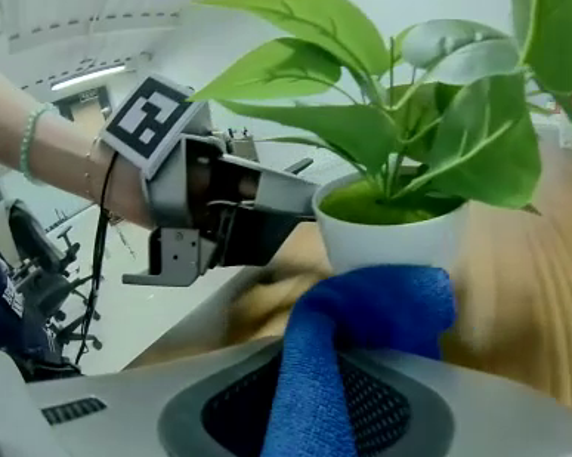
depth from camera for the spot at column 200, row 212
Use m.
Roughly 0.164 m.
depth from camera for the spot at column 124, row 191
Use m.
Roughly 0.151 m.
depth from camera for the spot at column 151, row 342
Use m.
Roughly 0.205 m.
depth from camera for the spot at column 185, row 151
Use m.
Roughly 0.140 m.
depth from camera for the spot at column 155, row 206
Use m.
Roughly 0.142 m.
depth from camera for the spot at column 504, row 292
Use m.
Roughly 0.119 m.
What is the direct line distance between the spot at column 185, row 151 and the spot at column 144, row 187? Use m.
Roughly 0.036 m.
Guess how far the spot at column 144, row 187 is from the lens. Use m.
Roughly 0.137 m.
